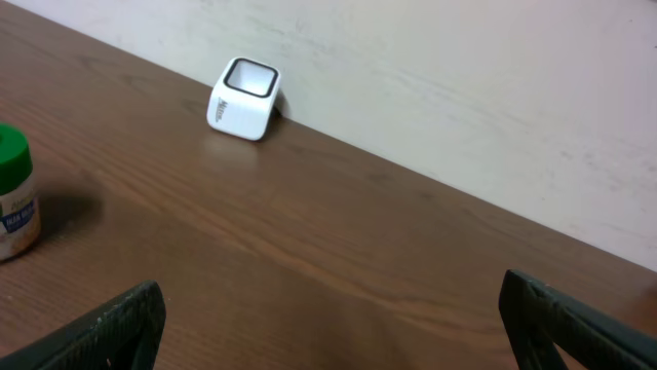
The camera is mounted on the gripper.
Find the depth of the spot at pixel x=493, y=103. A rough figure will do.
Roughly 53 cm.
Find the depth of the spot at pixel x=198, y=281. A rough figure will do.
Roughly 27 cm.
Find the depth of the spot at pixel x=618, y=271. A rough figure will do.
Roughly 54 cm.
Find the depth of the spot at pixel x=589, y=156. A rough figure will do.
Roughly 53 cm.
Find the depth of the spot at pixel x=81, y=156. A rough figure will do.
Roughly 35 cm.
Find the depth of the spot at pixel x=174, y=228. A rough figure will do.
Roughly 31 cm.
